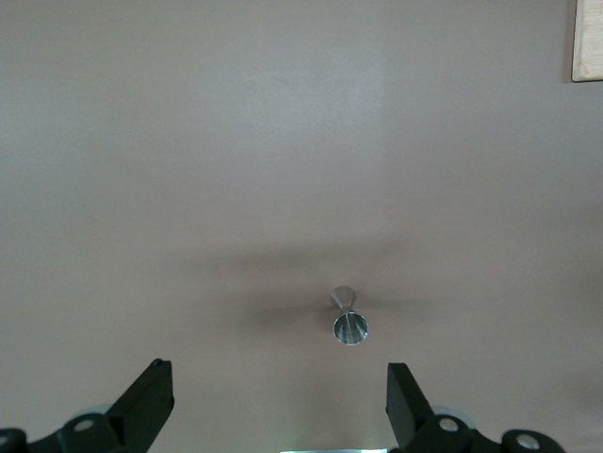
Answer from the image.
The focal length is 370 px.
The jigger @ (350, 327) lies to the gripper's right.
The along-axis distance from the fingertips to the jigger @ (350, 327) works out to 331 millimeters.
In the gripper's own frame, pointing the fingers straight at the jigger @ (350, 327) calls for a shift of 73 millimeters right and 101 millimeters down.
